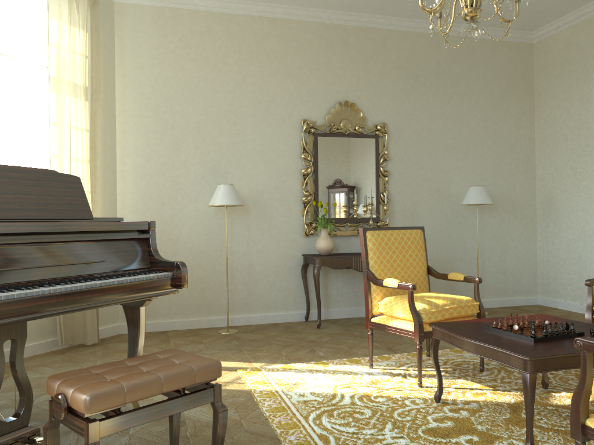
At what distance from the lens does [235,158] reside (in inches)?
226

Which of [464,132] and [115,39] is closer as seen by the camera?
[115,39]

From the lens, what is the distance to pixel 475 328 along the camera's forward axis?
3.01 m

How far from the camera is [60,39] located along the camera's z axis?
4640 millimetres

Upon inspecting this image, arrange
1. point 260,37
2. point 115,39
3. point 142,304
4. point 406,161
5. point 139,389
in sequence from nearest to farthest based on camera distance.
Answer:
1. point 139,389
2. point 142,304
3. point 115,39
4. point 260,37
5. point 406,161

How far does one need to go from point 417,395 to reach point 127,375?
2.04 metres

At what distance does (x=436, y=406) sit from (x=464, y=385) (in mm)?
489

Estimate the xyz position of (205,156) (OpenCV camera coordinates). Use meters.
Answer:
(-1.01, -0.73, 5.66)

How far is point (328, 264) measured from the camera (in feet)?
18.0

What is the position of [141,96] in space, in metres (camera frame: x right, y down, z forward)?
(-1.65, -1.34, 5.48)

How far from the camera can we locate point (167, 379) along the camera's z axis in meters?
1.96

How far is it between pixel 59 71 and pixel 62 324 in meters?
2.27

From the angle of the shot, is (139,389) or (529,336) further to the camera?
(529,336)

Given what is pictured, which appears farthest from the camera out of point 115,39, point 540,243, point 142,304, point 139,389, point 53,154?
point 540,243

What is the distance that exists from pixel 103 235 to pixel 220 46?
3.49 m

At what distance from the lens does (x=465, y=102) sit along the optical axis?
659 cm

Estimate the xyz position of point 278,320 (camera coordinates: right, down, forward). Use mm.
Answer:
(-215, 1113, 5856)

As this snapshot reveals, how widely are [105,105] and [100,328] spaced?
7.48ft

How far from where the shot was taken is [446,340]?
9.91 ft

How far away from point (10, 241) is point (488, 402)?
2.81 meters

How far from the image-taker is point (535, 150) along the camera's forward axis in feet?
22.6

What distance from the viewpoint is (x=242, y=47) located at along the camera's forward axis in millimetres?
5781

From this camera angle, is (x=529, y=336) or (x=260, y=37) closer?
(x=529, y=336)
